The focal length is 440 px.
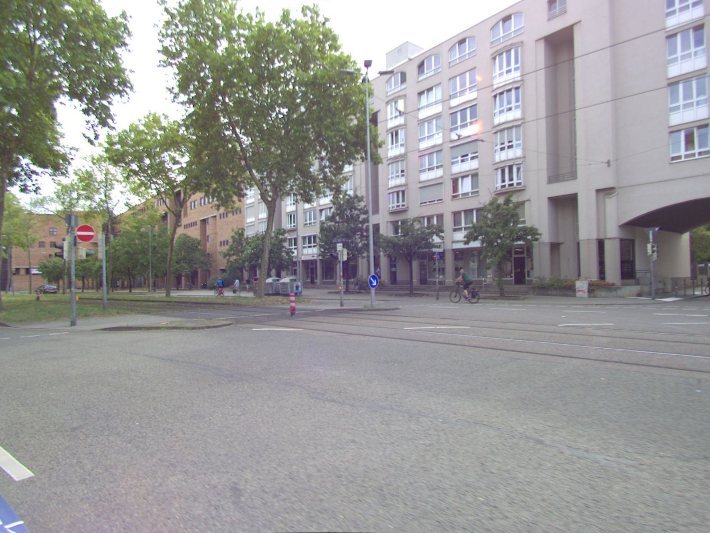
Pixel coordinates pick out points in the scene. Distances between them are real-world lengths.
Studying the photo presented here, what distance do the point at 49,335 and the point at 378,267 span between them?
35.2m

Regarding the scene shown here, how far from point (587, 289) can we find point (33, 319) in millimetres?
28702

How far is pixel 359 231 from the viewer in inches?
1513

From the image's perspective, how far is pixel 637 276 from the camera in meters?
29.9

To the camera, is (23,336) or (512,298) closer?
(23,336)

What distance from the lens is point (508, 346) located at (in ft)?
30.1

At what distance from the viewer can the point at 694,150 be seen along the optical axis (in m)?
26.3

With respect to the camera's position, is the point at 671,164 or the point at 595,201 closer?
the point at 671,164

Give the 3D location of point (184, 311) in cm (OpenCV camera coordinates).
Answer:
(-862, 221, 2197)

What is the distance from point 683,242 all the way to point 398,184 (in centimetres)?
2322

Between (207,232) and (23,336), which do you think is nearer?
(23,336)

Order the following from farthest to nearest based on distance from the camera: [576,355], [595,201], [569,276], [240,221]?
[240,221] > [569,276] > [595,201] > [576,355]

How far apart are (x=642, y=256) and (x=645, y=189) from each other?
532cm

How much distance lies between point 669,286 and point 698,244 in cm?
1105

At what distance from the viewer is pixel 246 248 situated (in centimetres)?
5551

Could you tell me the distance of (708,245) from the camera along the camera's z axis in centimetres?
3949

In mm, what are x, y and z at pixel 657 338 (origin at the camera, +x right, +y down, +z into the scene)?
(6523, 1506, 9980)

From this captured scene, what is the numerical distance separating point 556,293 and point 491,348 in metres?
22.5

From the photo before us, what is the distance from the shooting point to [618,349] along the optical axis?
28.4 feet

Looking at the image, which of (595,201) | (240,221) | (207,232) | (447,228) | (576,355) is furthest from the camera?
(207,232)

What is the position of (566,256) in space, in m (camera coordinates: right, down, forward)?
(14.71, -0.69, 31.89)

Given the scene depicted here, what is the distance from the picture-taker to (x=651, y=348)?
340 inches

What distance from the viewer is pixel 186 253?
67334 mm
